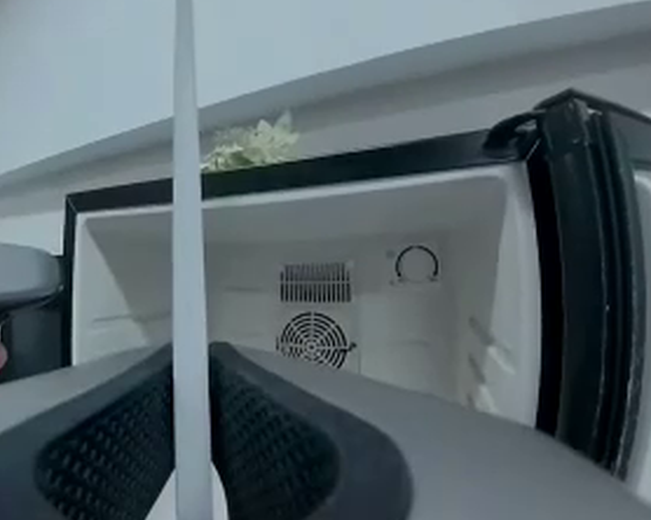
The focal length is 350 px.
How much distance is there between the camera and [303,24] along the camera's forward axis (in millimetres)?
621

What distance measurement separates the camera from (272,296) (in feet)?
1.527

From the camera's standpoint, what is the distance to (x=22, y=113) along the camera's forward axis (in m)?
0.891

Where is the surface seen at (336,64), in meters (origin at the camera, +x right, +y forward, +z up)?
(0.037, 0.612, 0.356)

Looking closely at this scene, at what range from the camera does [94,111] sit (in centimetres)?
78.4

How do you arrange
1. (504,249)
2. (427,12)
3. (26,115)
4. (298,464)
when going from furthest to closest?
(26,115), (427,12), (504,249), (298,464)

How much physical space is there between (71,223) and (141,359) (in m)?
0.288

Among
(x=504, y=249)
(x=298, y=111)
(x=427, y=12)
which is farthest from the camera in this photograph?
(x=298, y=111)

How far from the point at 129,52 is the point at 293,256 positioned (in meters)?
0.776

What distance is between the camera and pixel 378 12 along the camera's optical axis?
23.04 inches

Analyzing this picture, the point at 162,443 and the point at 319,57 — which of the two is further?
the point at 319,57

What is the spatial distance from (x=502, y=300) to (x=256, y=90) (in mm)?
598

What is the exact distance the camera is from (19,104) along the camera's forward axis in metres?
0.895

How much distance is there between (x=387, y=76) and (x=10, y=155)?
4.227ft

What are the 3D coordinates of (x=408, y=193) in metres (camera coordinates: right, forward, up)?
(0.053, 0.231, 0.040)

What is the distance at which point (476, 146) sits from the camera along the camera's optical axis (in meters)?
0.213

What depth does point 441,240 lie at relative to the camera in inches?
16.33

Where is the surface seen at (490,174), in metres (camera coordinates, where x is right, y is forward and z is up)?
(0.099, 0.211, 0.046)

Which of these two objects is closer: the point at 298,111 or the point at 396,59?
the point at 396,59

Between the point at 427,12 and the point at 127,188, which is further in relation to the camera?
the point at 427,12

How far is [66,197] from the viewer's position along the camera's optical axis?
0.966 feet

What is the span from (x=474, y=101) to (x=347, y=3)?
1.000ft

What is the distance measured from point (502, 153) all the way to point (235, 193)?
0.176m
